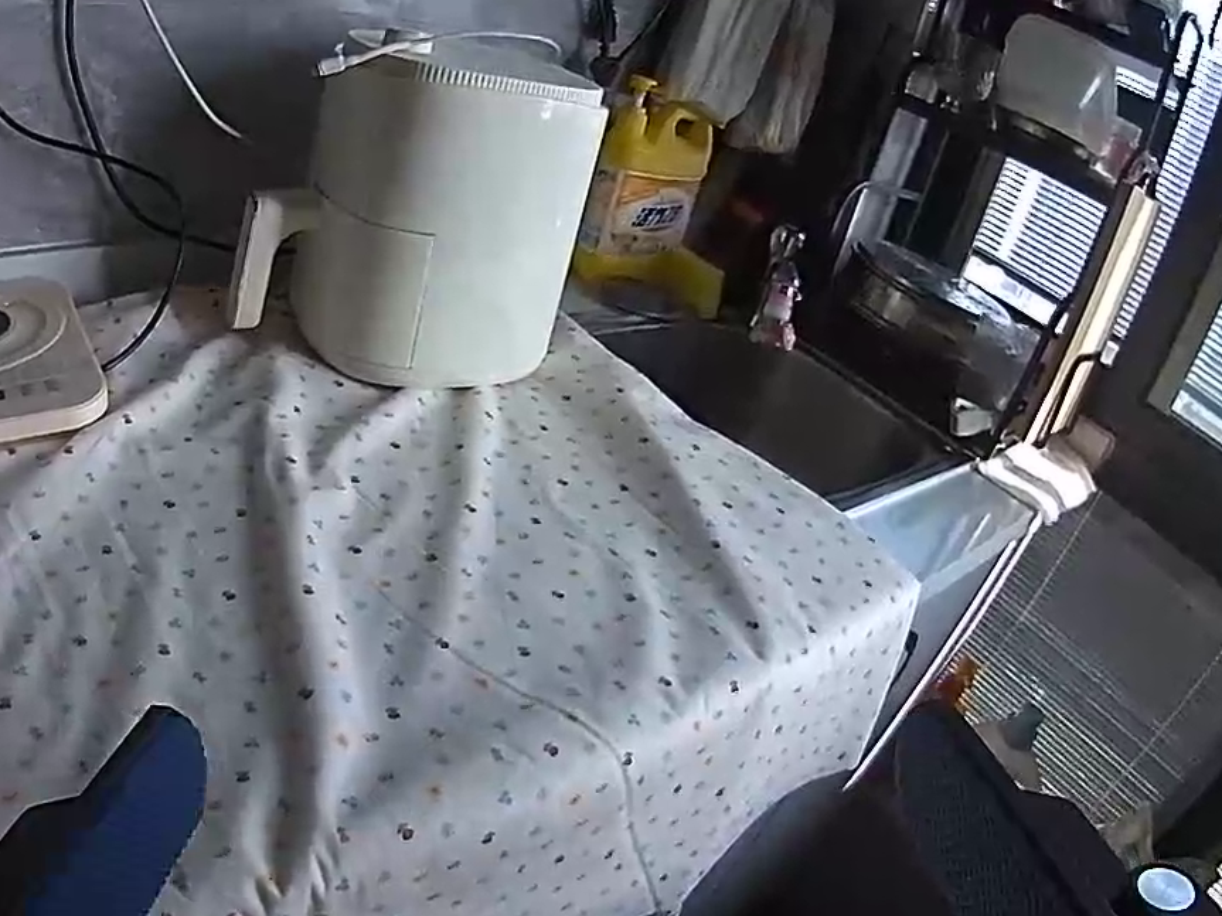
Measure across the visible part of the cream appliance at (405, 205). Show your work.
Real size ≈ 21.1 cm
Opposite edges: (311, 181), (571, 249)
Size in pixels = √((571 - 311)² + (249 - 181)²) = 269 px
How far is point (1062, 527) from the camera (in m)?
1.017
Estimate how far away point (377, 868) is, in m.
0.346
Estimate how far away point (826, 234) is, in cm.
97.4
